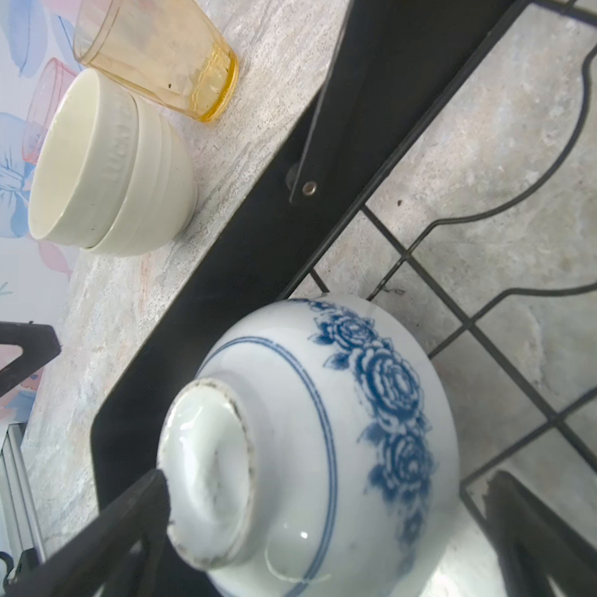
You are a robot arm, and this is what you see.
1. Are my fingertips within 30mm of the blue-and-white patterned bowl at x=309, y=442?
Yep.
